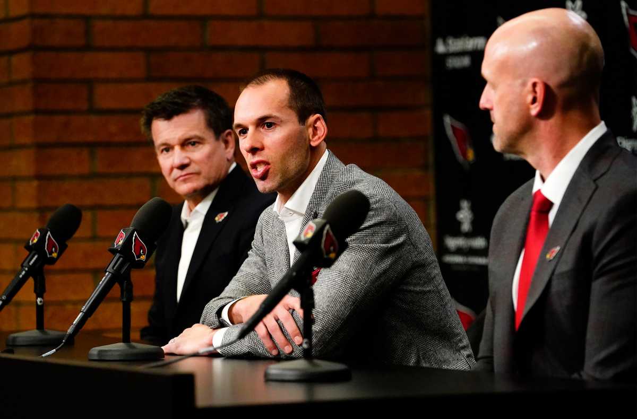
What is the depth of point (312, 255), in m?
3.863
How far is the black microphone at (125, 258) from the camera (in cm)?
462.9
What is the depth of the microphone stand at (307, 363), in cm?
385.4
